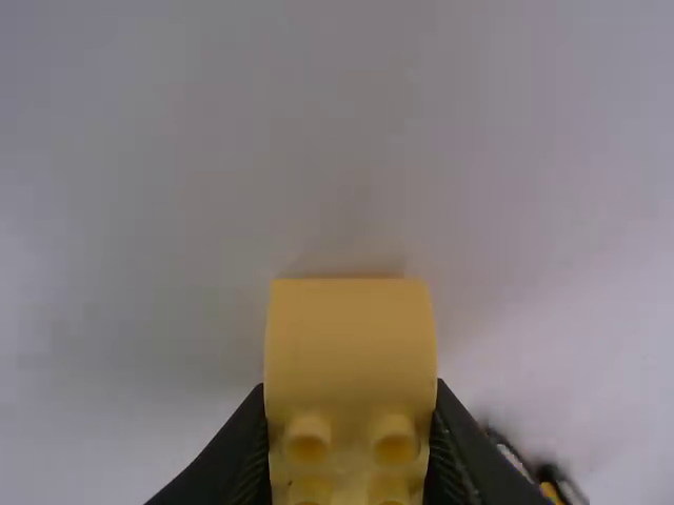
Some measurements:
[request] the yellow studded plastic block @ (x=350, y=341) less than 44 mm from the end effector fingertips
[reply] Yep
